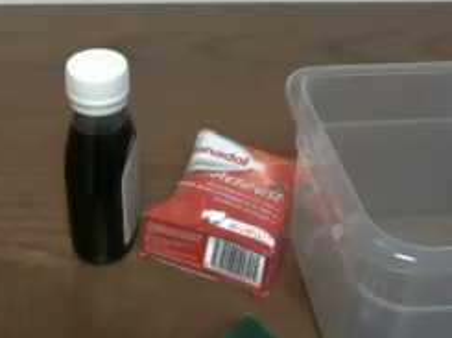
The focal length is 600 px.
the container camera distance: 31.8 cm
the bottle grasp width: 3.6 cm
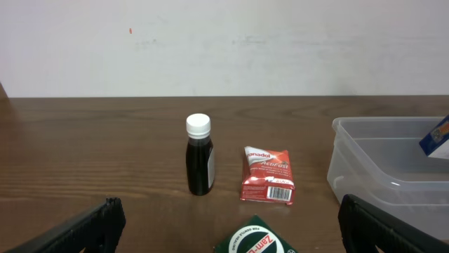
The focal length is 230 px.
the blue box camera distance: 30.5 cm
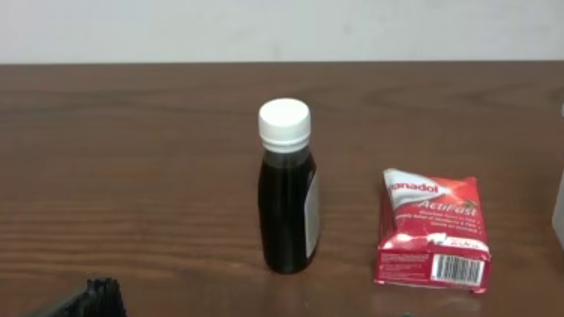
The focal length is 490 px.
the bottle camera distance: 28.3 cm
